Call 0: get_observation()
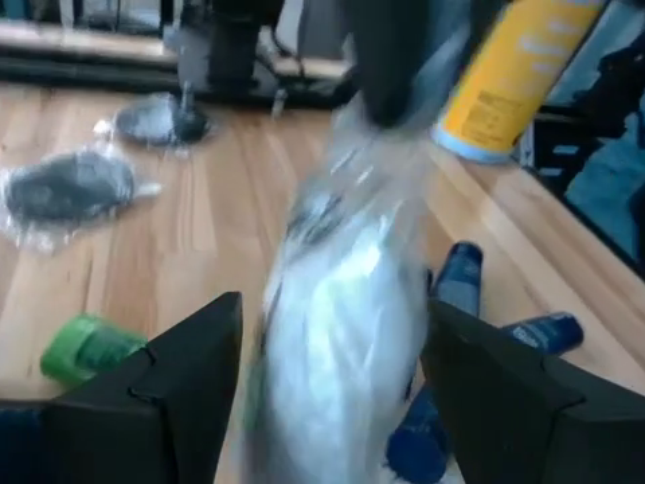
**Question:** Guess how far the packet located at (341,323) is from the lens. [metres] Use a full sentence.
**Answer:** In this image, the depth of the packet located at (341,323) is roughly 0.069 m.

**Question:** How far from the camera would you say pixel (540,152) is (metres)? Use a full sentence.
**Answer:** The z-distance from the camera to pixel (540,152) is 0.743 m.

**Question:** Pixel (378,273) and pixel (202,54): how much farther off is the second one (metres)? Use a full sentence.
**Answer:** Relative to the camera, pixel (202,54) is deeper than pixel (378,273) by 0.483 m.

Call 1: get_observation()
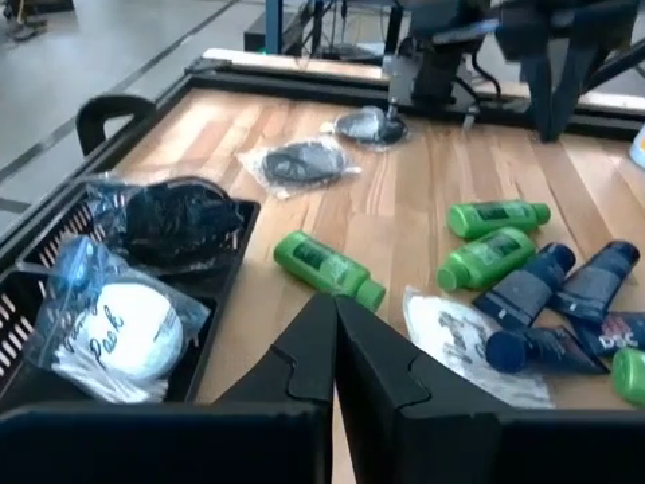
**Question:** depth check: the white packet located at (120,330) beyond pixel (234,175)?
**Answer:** no

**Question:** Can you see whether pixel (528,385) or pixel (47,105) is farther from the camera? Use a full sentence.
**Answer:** Of the two, pixel (528,385) and pixel (47,105), the farther is pixel (47,105).

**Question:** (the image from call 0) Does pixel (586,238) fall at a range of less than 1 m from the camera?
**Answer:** yes

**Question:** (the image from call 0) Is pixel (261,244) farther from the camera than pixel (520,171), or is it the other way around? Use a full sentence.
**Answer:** Of pixel (261,244) and pixel (520,171), the more remote from the camera is pixel (520,171).

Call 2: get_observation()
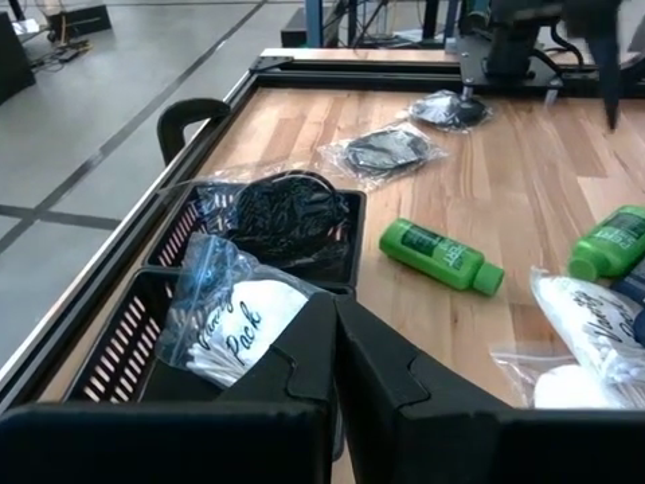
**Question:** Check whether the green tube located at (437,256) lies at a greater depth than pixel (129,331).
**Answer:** yes

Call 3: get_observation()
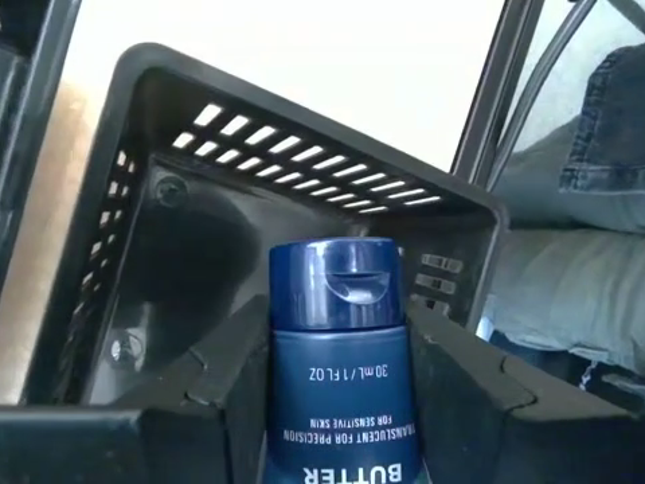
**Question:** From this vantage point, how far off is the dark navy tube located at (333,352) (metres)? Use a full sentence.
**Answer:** The camera sees the dark navy tube located at (333,352) at a depth of 0.081 m.

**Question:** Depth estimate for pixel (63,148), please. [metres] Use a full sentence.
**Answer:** Pixel (63,148) appears at a camera distance of 0.128 m.

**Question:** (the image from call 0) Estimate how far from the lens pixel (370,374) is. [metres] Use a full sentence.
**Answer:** In camera coordinates, pixel (370,374) has a depth of 0.068 m.

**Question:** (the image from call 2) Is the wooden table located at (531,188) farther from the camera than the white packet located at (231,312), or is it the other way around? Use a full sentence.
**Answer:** Of the wooden table located at (531,188) and the white packet located at (231,312), the camera is farther from the wooden table.

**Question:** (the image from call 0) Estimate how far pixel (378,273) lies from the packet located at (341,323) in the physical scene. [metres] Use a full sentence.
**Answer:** The packet located at (341,323) and pixel (378,273) are 0.010 m apart.

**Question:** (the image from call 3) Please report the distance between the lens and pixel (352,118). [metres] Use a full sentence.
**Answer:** The camera's distance to pixel (352,118) comes out to 0.180 m.

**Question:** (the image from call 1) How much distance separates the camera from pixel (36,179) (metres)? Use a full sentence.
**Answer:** The distance between the lens and pixel (36,179) is 2.085 m.

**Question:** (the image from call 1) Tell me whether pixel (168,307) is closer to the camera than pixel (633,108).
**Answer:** yes

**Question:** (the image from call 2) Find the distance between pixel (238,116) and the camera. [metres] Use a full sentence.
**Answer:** The z-distance from the camera to pixel (238,116) is 0.630 m.

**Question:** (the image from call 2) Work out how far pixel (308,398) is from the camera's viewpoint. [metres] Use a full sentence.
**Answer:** The camera sees pixel (308,398) at a depth of 0.059 m.

